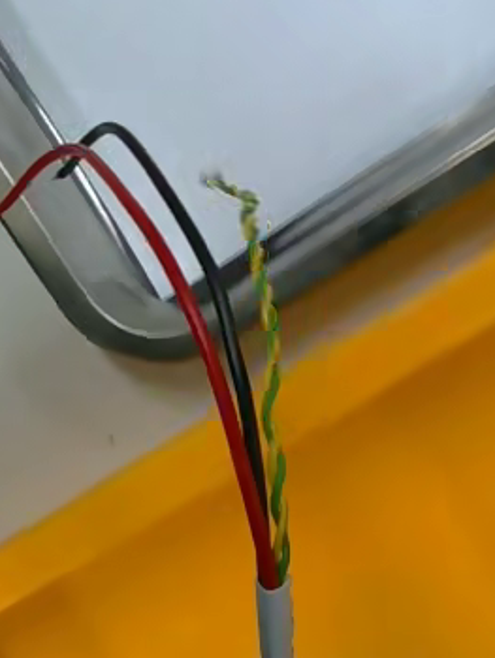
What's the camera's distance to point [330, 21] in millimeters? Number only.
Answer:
237
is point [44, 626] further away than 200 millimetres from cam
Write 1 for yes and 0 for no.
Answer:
1
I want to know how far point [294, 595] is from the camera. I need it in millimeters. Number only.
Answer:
275
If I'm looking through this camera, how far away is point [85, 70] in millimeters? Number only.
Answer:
252
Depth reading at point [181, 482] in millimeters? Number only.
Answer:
203
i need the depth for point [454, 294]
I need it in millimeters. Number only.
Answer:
183
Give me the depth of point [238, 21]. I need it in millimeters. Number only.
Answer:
241
